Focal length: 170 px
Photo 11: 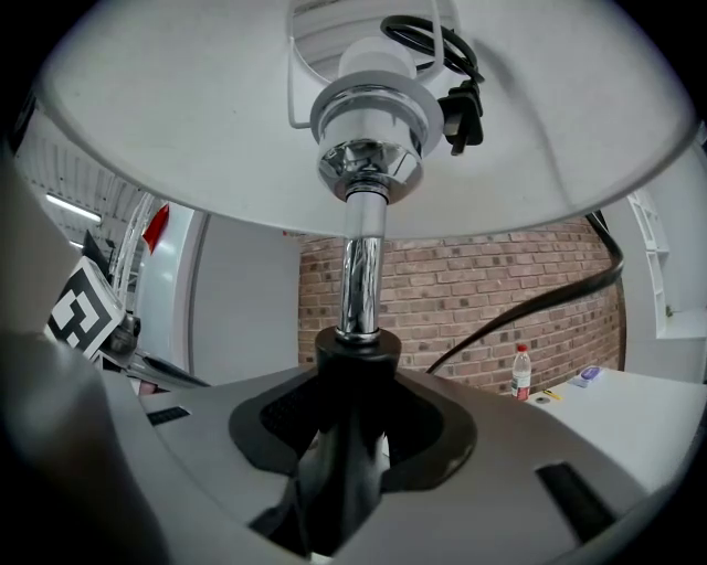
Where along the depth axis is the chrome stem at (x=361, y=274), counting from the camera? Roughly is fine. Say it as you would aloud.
Seven centimetres
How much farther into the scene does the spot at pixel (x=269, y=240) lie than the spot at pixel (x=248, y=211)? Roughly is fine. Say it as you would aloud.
Forty-seven centimetres
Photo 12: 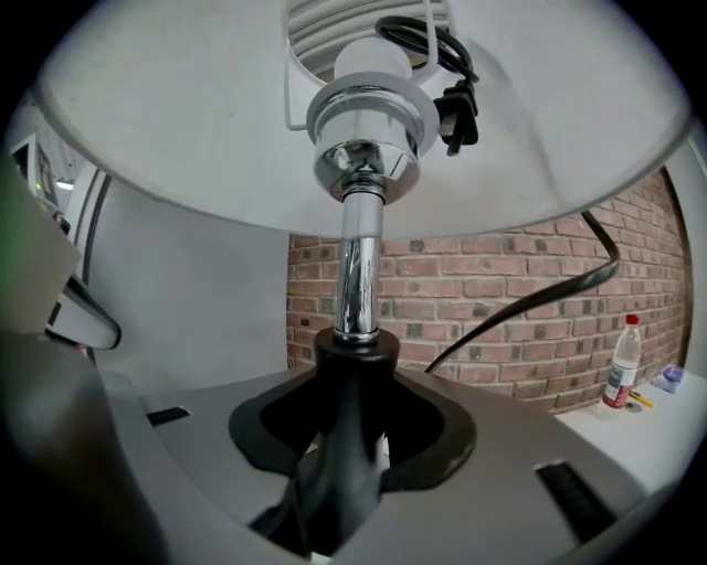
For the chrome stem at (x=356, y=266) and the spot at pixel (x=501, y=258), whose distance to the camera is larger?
The spot at pixel (x=501, y=258)
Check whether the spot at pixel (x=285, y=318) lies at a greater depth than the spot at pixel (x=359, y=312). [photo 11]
Yes
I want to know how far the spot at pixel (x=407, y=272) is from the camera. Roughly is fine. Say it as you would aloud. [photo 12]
Forty-four centimetres
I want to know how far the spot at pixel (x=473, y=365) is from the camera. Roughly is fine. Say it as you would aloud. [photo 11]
Fifty-eight centimetres
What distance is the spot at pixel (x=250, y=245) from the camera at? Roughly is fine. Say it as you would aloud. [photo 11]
Forty-nine centimetres
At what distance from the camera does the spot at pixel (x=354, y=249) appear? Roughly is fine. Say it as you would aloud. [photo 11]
Seven centimetres
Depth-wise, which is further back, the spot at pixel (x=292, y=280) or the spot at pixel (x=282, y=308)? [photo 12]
The spot at pixel (x=292, y=280)
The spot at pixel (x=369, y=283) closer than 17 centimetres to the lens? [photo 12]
Yes
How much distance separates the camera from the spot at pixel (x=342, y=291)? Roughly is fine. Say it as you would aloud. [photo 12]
Seven centimetres
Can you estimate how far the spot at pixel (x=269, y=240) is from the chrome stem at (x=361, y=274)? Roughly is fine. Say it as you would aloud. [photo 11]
Sixty-two centimetres
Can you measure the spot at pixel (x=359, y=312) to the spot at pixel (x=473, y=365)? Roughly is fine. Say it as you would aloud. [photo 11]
Eighty centimetres
